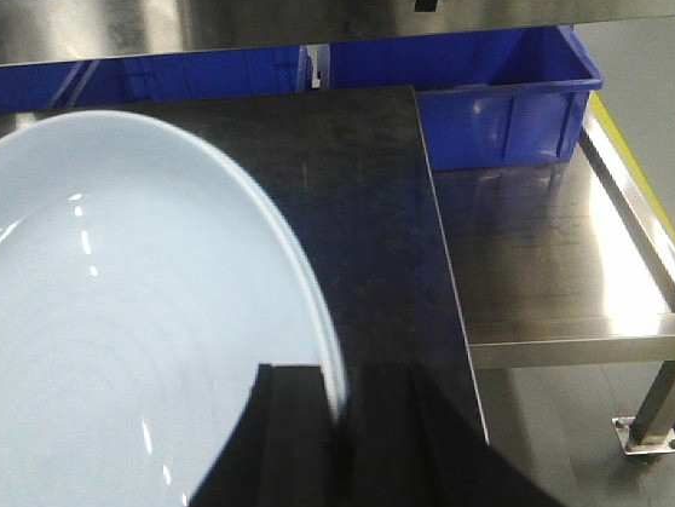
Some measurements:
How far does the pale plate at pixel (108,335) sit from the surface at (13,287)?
3.4 cm
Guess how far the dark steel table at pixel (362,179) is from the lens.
45.5 cm
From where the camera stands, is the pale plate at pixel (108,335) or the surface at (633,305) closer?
the pale plate at pixel (108,335)
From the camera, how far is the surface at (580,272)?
95.6 cm
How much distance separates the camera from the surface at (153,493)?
15.1 cm
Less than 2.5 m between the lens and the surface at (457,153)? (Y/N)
Y
